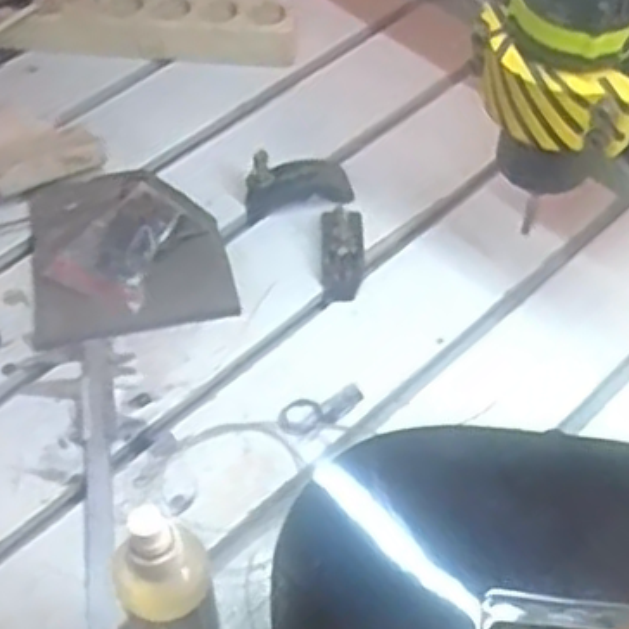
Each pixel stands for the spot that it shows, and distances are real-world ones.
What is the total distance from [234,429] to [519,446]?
0.207 metres

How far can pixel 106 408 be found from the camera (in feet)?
2.434

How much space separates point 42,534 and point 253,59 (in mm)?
484

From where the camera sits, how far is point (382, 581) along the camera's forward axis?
58.8cm

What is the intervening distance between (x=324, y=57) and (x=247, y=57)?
0.071 metres

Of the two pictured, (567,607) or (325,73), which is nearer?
(567,607)

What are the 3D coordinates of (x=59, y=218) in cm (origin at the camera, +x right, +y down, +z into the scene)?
(-20.1, -7.6, 83.7)

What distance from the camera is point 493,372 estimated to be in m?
0.762

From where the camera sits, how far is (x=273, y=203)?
857 mm

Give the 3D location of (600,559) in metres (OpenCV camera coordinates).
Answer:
(0.166, 0.142, 0.596)

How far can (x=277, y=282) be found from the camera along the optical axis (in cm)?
81.1

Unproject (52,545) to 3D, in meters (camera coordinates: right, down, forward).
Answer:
(-0.170, 0.151, 0.684)

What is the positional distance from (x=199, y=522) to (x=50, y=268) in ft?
0.783

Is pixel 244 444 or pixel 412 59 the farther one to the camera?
pixel 412 59

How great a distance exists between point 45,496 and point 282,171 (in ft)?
1.074

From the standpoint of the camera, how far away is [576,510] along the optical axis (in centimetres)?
60.9

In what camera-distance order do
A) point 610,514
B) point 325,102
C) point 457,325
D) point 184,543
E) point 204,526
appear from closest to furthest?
point 184,543, point 610,514, point 204,526, point 457,325, point 325,102

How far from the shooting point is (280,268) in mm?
817

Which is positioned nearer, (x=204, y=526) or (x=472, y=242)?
(x=204, y=526)

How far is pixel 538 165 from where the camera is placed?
662 millimetres

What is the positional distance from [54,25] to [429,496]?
0.585 metres

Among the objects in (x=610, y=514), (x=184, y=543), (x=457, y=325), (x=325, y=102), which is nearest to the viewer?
(x=184, y=543)

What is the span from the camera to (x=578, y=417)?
2.420ft
